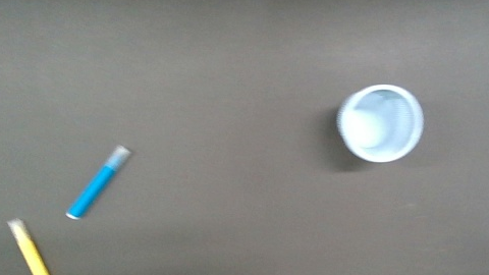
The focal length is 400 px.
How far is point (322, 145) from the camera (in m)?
0.56
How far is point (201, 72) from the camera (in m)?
0.54
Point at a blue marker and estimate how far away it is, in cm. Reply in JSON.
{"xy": [117, 158], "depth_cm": 56.1}
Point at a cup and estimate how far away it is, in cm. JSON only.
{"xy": [380, 122], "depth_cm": 54.4}
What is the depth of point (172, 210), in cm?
58.0
